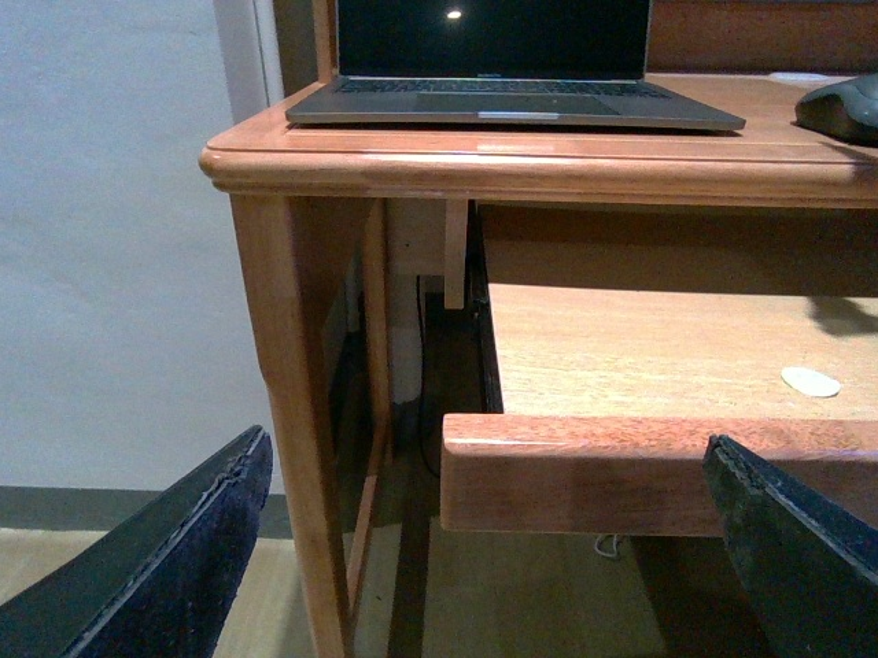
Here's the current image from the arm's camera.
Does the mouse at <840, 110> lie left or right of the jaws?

right

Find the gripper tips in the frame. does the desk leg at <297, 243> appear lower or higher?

higher

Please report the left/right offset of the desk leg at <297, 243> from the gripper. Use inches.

left 3.8 in

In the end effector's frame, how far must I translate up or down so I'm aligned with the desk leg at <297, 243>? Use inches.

down 2.0 in

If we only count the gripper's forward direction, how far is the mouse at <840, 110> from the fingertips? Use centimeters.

around 29.1 cm

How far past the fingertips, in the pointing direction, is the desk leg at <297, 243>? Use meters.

around 0.247 m

